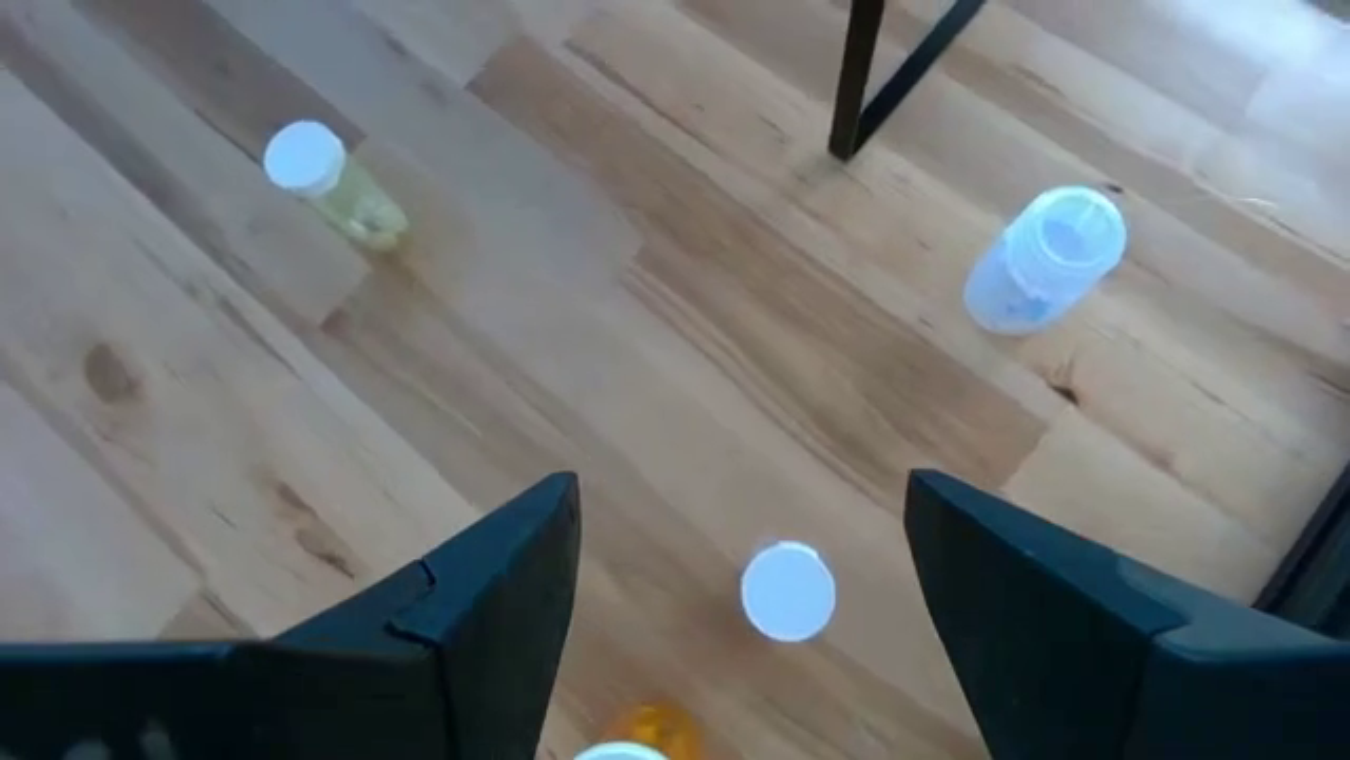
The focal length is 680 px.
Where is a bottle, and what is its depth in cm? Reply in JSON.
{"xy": [311, 167], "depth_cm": 23.9}
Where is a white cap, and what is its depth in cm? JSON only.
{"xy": [785, 581], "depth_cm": 19.1}
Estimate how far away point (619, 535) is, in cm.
26.0
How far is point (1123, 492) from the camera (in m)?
0.249
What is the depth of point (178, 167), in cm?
31.4
